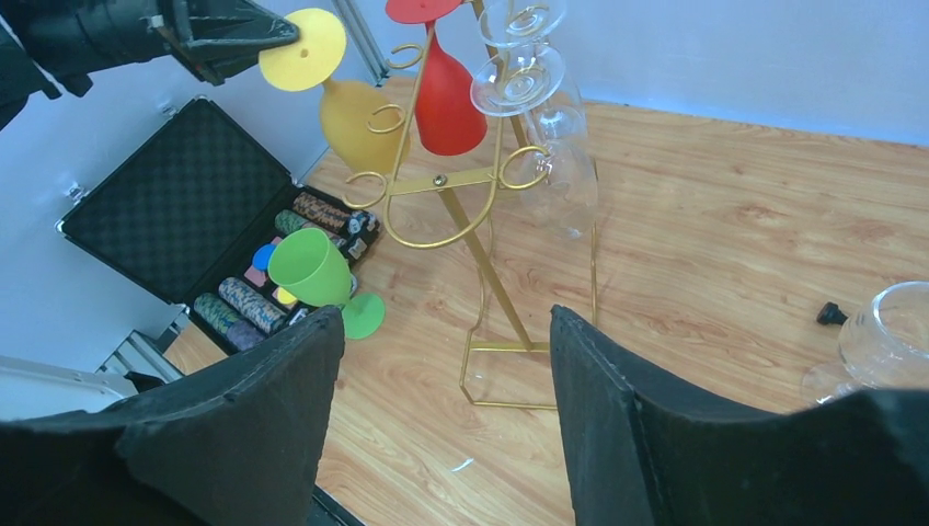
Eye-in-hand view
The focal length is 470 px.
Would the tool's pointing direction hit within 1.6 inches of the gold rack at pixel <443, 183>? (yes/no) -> No.
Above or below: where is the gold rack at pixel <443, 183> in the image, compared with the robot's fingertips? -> Above.
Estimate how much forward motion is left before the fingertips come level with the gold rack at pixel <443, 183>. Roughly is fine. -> 6 inches.
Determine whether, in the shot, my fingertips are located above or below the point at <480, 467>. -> Above.
